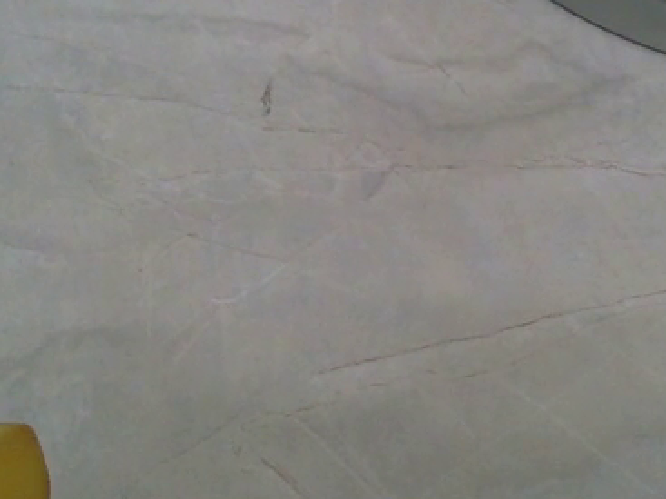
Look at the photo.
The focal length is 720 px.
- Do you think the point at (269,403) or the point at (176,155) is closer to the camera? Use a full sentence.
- Comparing how far the point at (269,403) and the point at (176,155) are from the camera, the nearer is the point at (269,403).
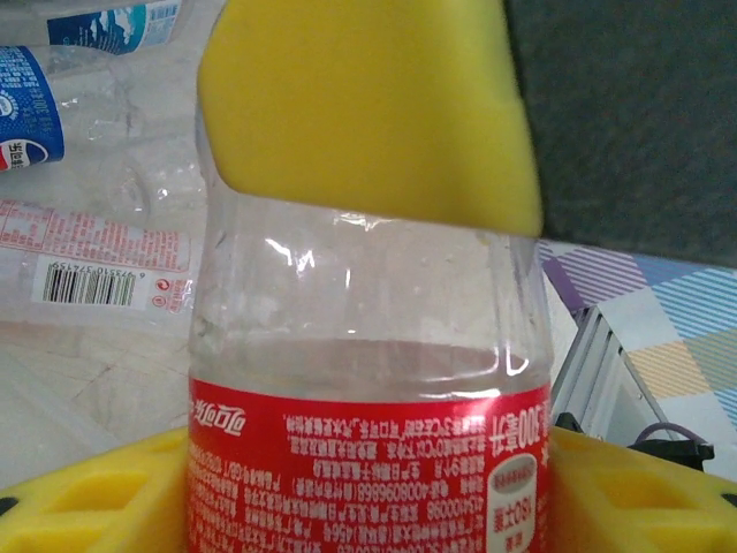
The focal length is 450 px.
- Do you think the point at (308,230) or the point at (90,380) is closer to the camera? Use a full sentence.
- Comparing how far the point at (308,230) and the point at (90,380) are from the camera, the nearer is the point at (308,230).
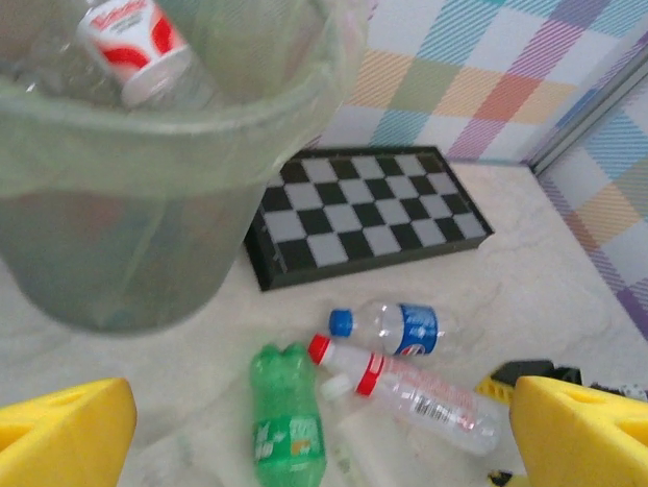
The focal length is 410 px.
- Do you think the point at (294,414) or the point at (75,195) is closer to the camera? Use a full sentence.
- Comparing how far the point at (294,414) and the point at (75,195) are from the camera, the nearer is the point at (75,195).
